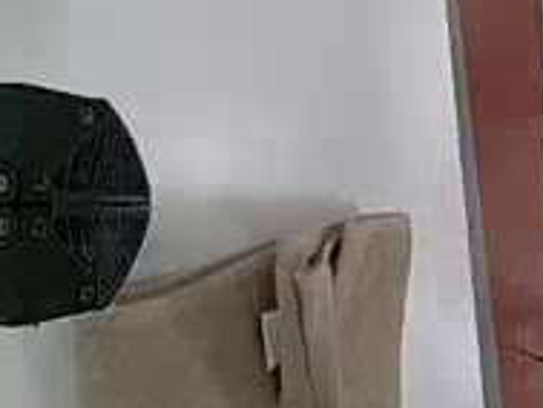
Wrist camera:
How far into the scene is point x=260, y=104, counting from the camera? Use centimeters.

The distance between the lens and point x=260, y=104 is 35.9cm.

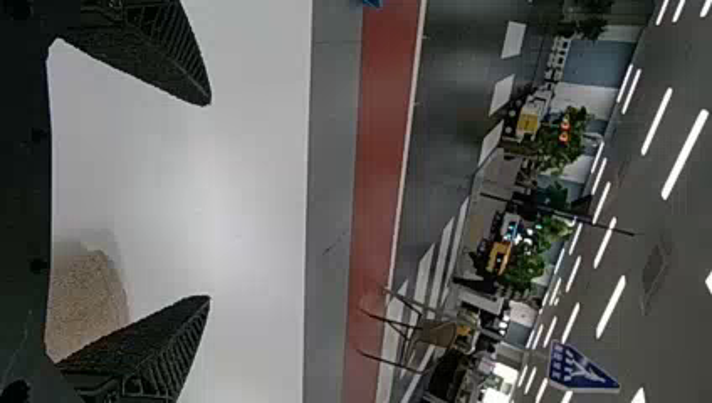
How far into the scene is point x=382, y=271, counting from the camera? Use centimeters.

The distance between the lens and point x=382, y=271 is 355.2cm.

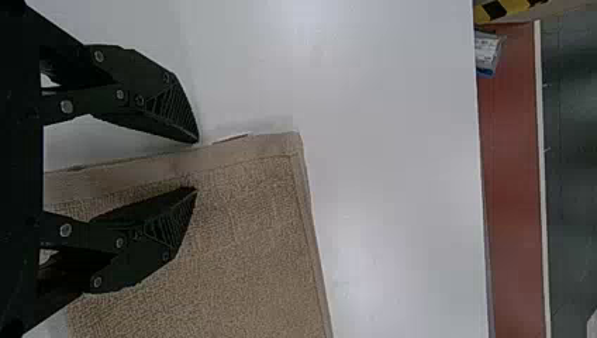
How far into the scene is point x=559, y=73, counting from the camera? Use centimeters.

The distance between the lens and point x=559, y=73 is 252.0cm.

